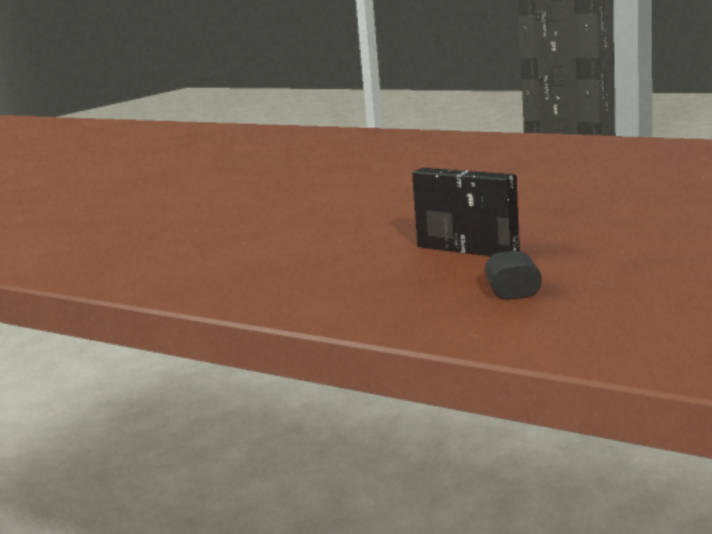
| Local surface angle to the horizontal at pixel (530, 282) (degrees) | 90° |
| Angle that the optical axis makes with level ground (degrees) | 19° |
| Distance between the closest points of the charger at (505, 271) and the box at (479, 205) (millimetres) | 29 mm |
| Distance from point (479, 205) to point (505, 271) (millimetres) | 89 mm |
